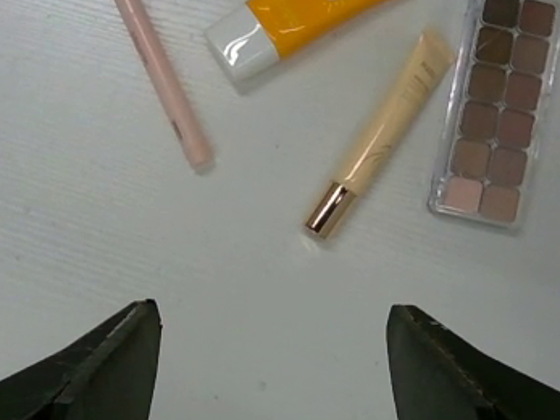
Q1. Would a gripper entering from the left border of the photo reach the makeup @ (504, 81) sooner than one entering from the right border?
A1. No

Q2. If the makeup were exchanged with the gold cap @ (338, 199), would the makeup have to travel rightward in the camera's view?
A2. No

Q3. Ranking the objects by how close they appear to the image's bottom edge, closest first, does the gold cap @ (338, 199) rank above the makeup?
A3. Yes

